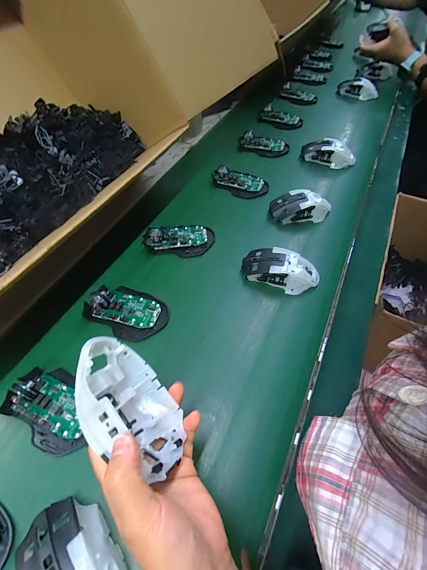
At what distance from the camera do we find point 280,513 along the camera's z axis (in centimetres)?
25.7

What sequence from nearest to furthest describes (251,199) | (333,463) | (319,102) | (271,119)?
(333,463) < (251,199) < (271,119) < (319,102)

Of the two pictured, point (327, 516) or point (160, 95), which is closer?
point (327, 516)

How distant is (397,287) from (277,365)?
56.0cm

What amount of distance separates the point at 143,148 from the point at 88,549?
1.936 ft

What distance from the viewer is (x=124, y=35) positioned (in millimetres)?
469

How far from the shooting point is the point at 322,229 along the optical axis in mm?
497

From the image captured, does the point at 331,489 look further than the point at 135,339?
No

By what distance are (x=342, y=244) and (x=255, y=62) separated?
1.516 ft

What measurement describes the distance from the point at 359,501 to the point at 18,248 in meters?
0.419

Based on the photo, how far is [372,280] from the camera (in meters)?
0.429

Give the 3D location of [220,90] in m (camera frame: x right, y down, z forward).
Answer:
(0.021, -0.517, 0.770)

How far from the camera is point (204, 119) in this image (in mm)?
758

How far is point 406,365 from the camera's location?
230 millimetres

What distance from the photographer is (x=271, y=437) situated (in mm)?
299

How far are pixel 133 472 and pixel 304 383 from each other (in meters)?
0.241

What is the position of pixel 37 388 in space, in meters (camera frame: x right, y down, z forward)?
(-0.203, 0.121, 0.320)

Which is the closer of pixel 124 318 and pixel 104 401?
pixel 104 401

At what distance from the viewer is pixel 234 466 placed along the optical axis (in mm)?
276

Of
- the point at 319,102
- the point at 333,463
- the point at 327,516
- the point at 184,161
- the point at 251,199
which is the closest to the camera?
the point at 327,516

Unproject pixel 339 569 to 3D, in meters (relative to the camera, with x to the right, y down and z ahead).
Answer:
(0.071, 0.161, 0.144)

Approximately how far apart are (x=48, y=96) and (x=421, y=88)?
3.289 ft

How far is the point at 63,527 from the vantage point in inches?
9.25
